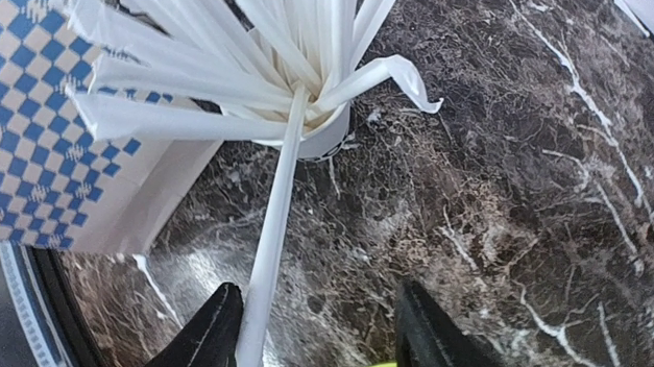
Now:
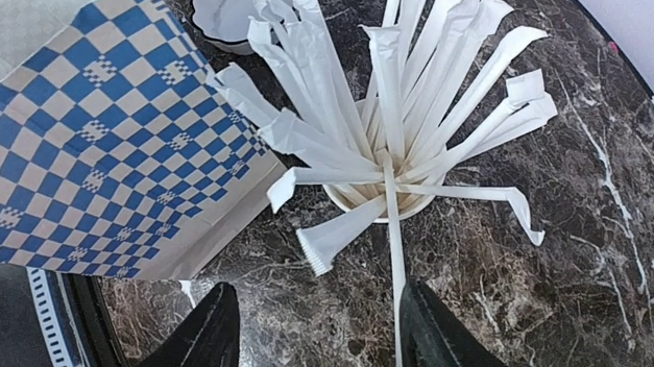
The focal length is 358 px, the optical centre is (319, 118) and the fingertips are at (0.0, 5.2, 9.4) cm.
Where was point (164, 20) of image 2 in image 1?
out of view
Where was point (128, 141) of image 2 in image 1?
[15, 88]
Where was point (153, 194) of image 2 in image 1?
[60, 149]
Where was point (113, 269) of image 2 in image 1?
[42, 237]
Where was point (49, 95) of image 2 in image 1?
out of view
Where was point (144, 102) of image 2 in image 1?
[17, 44]
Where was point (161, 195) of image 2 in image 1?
[68, 150]
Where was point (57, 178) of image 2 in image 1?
out of view
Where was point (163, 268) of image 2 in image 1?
[101, 238]
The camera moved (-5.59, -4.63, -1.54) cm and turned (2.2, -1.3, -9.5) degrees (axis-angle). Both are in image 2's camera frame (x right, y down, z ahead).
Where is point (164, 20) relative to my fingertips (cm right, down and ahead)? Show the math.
Match in image 1: out of view, so can't triangulate
Estimated depth ≈ 12.1 cm
Right of the camera ≈ -5.8 cm
Down from the camera ≈ -3.7 cm
Offset = (right, down, depth) − fingertips = (-5.8, -3.7, 12.1) − (0.0, 5.2, 9.4) = (-5.8, -8.9, 2.7) cm
Between the fingers? no
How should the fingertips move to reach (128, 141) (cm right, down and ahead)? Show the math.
Match in image 1: (15, 88)
Lens distortion: too large to triangulate
Estimated depth ≈ 15.6 cm
Right of the camera ≈ -9.2 cm
Down from the camera ≈ 1.1 cm
Offset = (right, down, depth) − fingertips = (-9.2, 1.1, 15.6) − (0.0, 5.2, 9.4) = (-9.2, -4.1, 6.2) cm
Between the fingers? no
